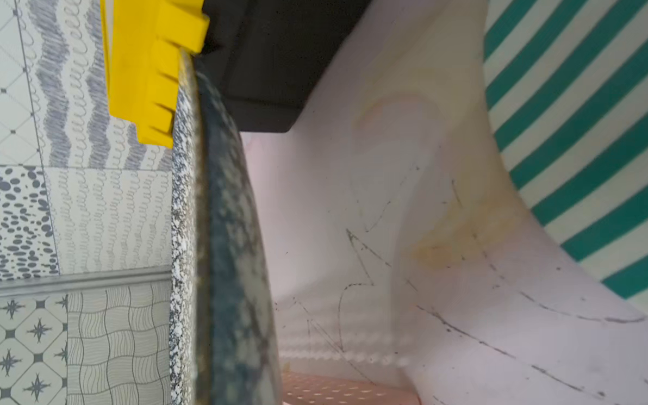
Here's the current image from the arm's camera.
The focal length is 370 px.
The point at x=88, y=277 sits 79.8 centimeters from the camera.
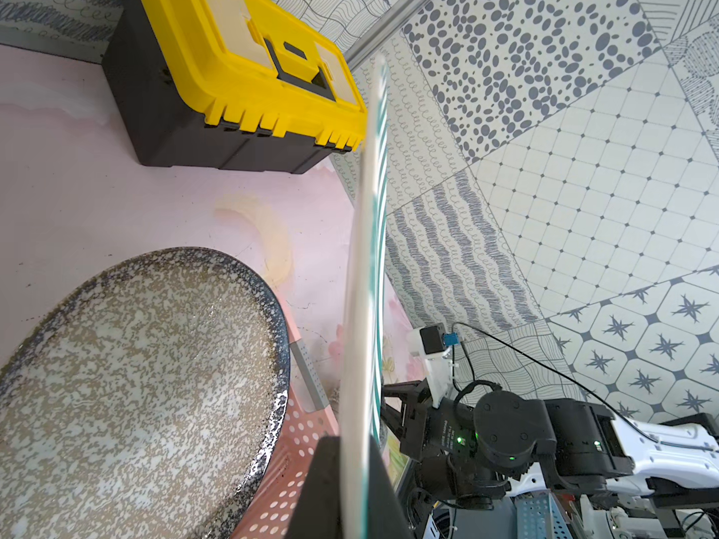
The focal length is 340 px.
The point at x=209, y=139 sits 41.0 centimeters from the camera.
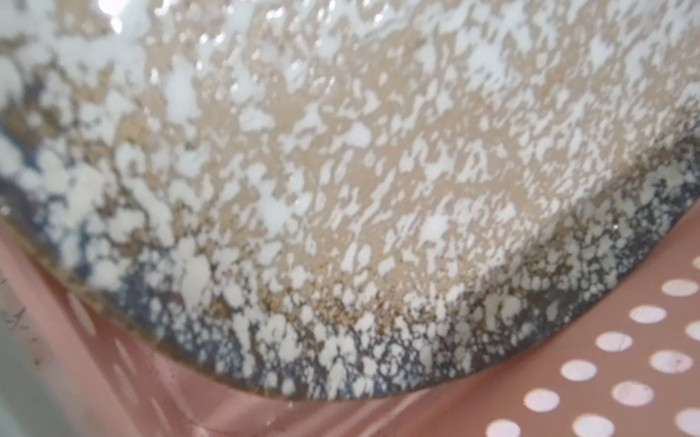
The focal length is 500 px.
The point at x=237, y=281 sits 9.3 centimeters from the camera.
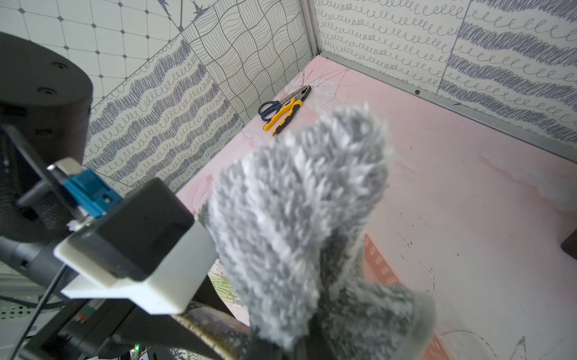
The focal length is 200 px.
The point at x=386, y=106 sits 48.6 centimeters from the camera.
